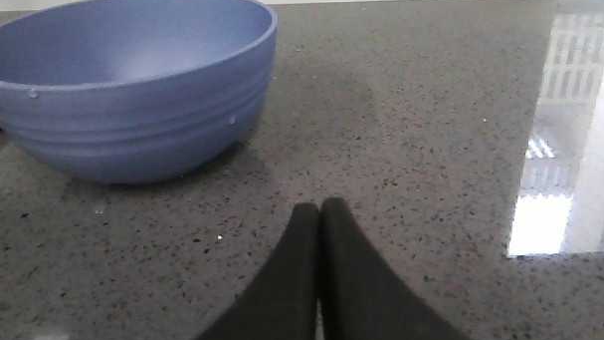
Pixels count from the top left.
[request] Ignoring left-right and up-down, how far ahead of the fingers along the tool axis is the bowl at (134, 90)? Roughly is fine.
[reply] Approx. 3 inches.
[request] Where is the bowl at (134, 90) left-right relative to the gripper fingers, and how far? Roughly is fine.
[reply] I'd say 3 inches to the left.
